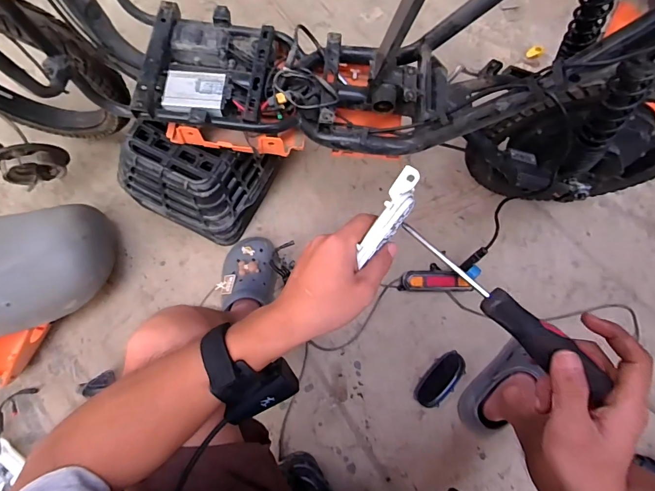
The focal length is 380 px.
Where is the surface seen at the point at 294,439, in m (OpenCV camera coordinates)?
(-0.068, 0.388, 0.761)

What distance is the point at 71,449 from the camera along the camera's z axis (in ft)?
0.916

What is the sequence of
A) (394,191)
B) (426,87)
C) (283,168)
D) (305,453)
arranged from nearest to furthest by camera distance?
(394,191) → (426,87) → (305,453) → (283,168)

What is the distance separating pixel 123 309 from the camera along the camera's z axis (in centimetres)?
80.9

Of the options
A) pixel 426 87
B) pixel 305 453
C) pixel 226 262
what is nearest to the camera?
pixel 426 87

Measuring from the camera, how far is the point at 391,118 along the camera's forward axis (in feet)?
2.387

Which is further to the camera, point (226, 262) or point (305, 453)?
point (226, 262)

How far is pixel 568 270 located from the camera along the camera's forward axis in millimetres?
936

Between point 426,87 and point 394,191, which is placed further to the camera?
point 426,87

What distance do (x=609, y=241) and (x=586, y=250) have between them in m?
0.075

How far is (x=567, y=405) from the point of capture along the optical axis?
29.6 cm

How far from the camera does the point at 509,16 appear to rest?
114.3 cm

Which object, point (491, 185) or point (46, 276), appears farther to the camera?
point (491, 185)

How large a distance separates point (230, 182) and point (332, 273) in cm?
45.3

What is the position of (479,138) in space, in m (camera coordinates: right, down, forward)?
(0.261, -0.185, 0.680)

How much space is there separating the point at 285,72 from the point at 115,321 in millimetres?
621

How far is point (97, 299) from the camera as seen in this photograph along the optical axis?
0.801m

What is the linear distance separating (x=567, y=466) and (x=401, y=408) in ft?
1.723

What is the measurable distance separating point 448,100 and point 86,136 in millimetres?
785

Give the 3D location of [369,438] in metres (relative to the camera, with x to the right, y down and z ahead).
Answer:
(0.081, 0.390, 0.777)

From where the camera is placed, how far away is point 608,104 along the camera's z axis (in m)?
0.531

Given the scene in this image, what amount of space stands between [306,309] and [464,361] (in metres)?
0.634

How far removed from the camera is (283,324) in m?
0.308
